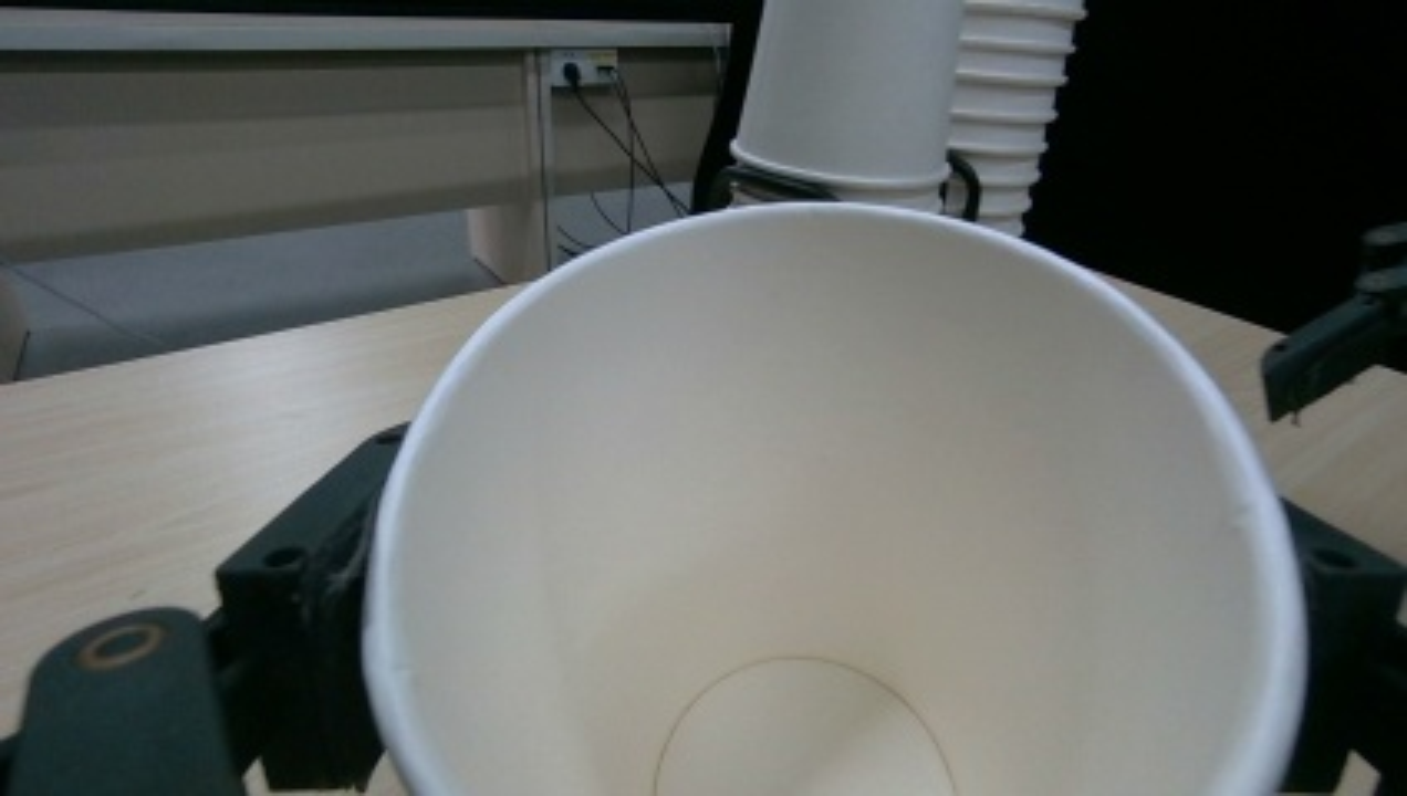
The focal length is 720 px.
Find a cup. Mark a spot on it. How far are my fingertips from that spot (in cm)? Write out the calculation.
Where the fingertips would meet: pixel (765, 446), depth ≈ 11.4 cm
Cup: pixel (831, 532), depth ≈ 10.9 cm
Ahead = object depth - fingertip depth = 10.9 - 11.4 = -0.5 cm
Right of the fingertips ≈ 1.0 cm
Down from the fingertips ≈ 1.3 cm
Total distance = sqrt(ahead^2 + right^2 + down^2) = sqrt((-0.5)^2 + 1.0^2 + 1.3^2) = 1.7 cm
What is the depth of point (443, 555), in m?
0.070
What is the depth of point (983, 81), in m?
0.301
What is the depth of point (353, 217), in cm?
148.5
